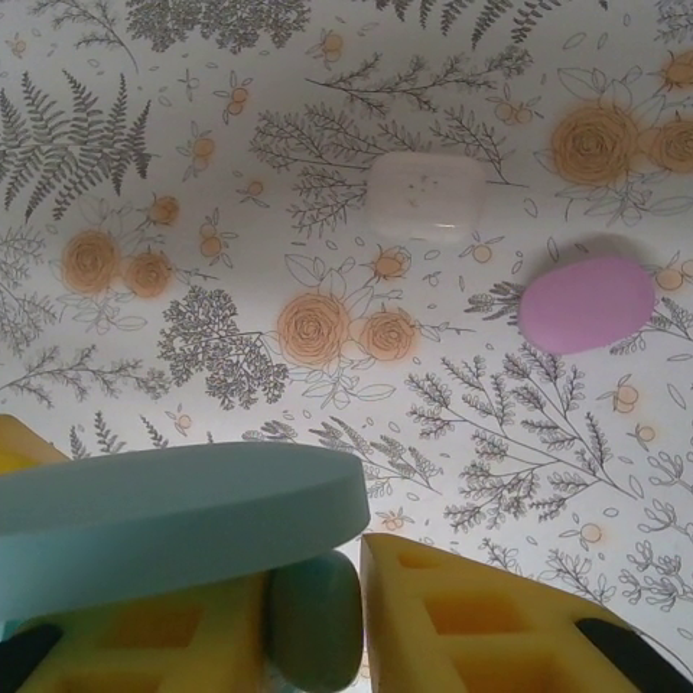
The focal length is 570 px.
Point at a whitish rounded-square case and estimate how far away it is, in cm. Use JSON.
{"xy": [426, 195], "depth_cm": 28.3}
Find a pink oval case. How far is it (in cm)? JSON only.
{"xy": [588, 303], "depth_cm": 25.8}
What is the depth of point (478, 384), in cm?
29.0
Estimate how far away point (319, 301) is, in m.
0.31
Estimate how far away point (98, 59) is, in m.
0.36
